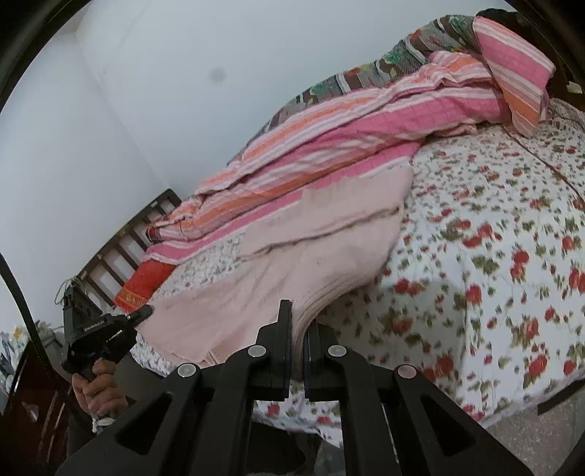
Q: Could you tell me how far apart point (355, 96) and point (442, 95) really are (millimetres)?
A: 255 mm
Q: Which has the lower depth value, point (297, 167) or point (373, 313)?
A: point (373, 313)
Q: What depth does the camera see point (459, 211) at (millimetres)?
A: 235 mm
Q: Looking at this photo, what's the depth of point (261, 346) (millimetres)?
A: 80 mm
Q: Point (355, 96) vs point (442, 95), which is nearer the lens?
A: point (442, 95)
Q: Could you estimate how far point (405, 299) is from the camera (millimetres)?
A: 212 mm
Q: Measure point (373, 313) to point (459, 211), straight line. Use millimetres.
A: 174 mm
